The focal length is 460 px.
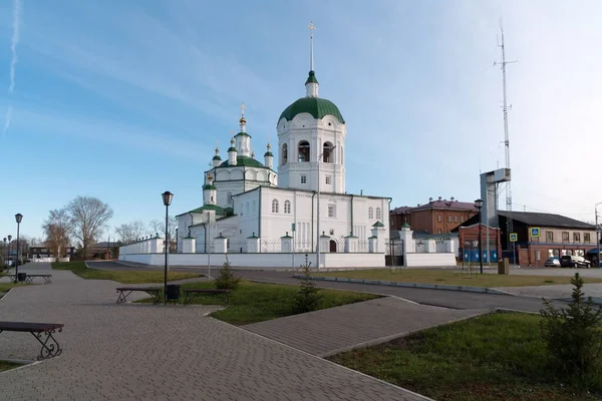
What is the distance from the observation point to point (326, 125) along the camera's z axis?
4878 centimetres

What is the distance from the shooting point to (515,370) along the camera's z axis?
675cm

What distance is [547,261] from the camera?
51.7m

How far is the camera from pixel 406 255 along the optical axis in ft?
136

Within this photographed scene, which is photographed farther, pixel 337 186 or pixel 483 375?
pixel 337 186

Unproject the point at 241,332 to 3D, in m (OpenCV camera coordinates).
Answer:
(-1.39, 3.07, 10.70)

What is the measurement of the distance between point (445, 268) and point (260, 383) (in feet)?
119

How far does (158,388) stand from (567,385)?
17.9 ft

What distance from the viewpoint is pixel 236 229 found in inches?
1991

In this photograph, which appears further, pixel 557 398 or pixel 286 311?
pixel 286 311

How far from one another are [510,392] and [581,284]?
1.90 meters

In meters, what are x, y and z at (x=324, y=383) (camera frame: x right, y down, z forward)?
(0.33, 2.57, 6.46)

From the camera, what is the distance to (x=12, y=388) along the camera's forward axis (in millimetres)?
6480

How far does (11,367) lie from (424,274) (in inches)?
886

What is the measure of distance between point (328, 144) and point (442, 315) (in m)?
40.3

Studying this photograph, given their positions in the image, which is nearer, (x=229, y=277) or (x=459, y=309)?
(x=459, y=309)

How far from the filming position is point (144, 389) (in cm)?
630

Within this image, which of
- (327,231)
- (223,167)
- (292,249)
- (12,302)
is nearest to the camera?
(12,302)

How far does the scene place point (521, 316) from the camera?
9445 mm

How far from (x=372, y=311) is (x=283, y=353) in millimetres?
3764

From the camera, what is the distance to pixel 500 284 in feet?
58.2

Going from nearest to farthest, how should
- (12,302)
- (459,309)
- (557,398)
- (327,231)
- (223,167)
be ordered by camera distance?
(557,398)
(459,309)
(12,302)
(327,231)
(223,167)

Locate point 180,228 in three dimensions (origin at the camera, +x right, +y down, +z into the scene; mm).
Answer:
(-15985, 3648, 60781)
